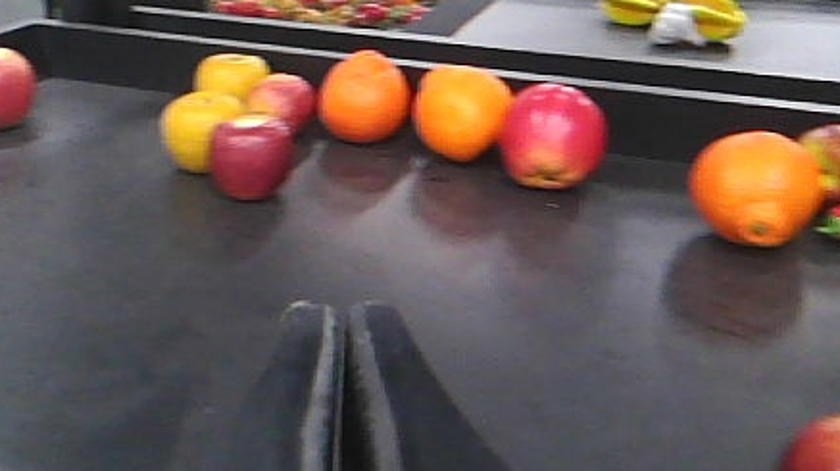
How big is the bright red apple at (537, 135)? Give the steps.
Actual span ~ 9.4 cm
Edge pixels: (500, 135), (606, 135)
Span in pixels = 606 - 500 = 106 px
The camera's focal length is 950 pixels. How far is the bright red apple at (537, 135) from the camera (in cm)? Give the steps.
Depth = focal length * actual span / span in pixels = 950 * 9.4 / 106 = 84.2 cm
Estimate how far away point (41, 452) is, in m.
0.536
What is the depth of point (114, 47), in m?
1.170
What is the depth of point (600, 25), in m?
1.454
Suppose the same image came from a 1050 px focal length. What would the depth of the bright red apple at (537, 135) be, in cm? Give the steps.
Depth = focal length * actual span / span in pixels = 1050 * 9.4 / 106 = 93.1 cm
